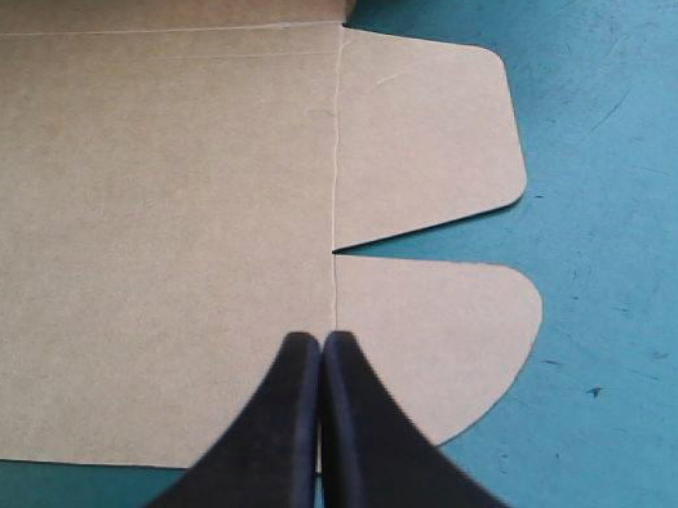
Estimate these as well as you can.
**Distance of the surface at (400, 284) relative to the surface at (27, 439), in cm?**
Approx. 17.6 centimeters.

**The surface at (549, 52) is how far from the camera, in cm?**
Approx. 39.2 centimeters.

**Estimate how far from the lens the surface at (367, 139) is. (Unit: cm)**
Approx. 36.0 centimeters.

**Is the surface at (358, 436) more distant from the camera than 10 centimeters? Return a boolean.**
False

